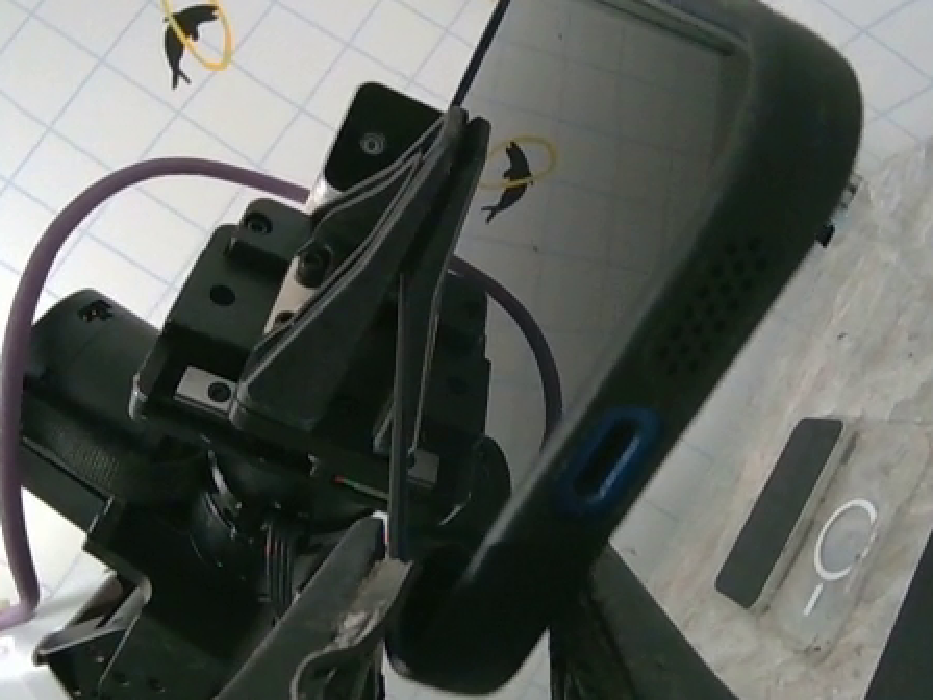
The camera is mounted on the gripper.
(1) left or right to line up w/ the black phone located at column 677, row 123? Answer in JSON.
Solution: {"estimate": "right"}
